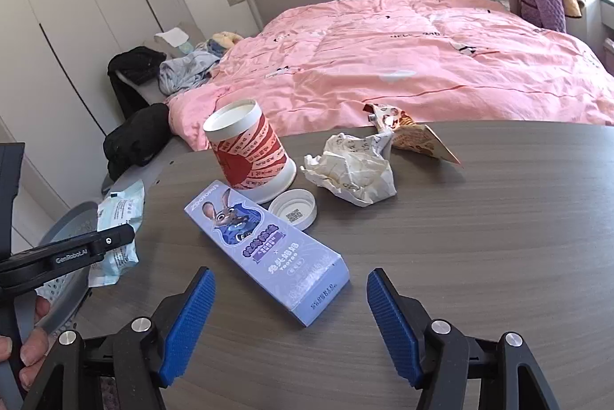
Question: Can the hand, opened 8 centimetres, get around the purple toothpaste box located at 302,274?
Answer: yep

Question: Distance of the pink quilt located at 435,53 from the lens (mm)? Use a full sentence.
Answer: Along the camera's viewing axis, the pink quilt located at 435,53 is 570 millimetres out.

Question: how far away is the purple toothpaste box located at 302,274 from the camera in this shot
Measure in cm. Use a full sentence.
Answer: Relative to the camera, the purple toothpaste box located at 302,274 sits at a depth of 15.1 centimetres.

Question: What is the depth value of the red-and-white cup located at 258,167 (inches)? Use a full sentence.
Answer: The camera is separated from the red-and-white cup located at 258,167 by 9.2 inches.

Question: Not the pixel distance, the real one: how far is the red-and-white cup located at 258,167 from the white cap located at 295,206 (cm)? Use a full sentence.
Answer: The actual distance between the red-and-white cup located at 258,167 and the white cap located at 295,206 is close to 4.6 centimetres.

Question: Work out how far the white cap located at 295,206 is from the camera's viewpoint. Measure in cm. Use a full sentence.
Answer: From the lens, the white cap located at 295,206 is about 23.2 centimetres away.

